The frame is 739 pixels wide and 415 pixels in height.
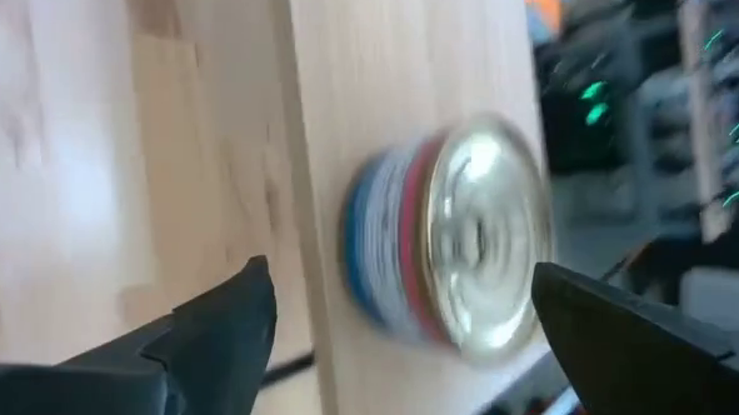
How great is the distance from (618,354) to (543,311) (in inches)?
1.08

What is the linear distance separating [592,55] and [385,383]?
10.927 ft

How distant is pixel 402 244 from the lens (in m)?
0.13

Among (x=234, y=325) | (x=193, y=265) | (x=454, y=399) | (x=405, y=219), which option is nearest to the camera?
(x=234, y=325)

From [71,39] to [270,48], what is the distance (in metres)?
0.12

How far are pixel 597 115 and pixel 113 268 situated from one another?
2.99m

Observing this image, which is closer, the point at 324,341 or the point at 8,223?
the point at 324,341

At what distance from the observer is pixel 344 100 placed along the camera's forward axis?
6.09 inches

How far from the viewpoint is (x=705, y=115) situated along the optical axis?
249.0cm

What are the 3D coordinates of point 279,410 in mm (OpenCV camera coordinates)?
(-63, 143, 283)

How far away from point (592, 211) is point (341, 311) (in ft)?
10.21

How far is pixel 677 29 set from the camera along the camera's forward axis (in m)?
2.54

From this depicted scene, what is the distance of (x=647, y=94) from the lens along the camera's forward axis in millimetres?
2635

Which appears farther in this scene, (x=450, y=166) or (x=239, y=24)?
(x=239, y=24)

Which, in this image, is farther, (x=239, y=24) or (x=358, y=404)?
(x=239, y=24)

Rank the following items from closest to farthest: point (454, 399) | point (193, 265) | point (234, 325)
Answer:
point (234, 325), point (454, 399), point (193, 265)

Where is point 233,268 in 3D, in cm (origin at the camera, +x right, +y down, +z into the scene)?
(-9.1, 4.0, 27.0)

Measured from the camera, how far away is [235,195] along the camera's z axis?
0.906 ft

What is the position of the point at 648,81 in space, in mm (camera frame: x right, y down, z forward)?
(1860, -839, 2644)

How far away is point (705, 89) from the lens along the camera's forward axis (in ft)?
8.12

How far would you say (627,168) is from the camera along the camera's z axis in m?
2.70

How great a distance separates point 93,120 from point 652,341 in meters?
0.26

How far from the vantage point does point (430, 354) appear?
0.579 ft
